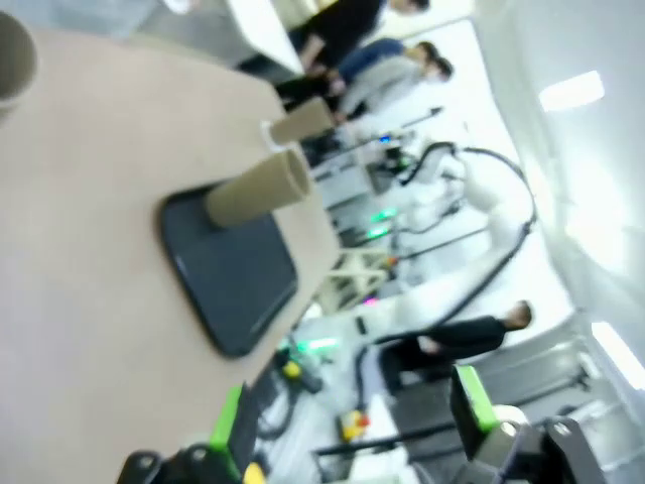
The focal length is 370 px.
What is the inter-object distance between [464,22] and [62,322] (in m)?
4.012

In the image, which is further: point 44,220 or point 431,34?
point 431,34

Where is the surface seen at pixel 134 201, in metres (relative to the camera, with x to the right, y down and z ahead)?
(-0.246, -0.061, 0.433)

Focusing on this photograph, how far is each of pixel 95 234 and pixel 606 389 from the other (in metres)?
4.226

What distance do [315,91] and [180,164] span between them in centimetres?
170.6

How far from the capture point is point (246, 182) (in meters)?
0.539

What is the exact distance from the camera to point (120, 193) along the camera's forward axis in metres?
0.414

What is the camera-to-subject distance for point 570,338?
3786 millimetres

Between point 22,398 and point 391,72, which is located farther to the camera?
point 391,72

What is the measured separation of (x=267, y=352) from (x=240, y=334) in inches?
2.98

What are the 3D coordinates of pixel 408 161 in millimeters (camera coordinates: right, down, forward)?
(257, -259, 1058)

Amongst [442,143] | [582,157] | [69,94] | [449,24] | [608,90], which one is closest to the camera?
[69,94]

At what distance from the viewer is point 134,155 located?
45.4cm

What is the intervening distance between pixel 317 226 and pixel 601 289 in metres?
3.597

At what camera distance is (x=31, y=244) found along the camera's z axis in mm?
277

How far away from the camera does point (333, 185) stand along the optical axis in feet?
9.706

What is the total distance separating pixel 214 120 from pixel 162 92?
151 millimetres

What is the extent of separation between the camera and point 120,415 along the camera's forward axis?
30.9 cm

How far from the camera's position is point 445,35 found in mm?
3146

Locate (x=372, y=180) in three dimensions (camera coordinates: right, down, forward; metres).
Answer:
(0.306, -0.415, 2.225)

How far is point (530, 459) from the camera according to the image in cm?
8.2

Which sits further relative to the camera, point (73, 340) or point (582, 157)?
point (582, 157)

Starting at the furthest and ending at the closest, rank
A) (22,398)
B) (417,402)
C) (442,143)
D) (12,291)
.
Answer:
(417,402)
(442,143)
(12,291)
(22,398)
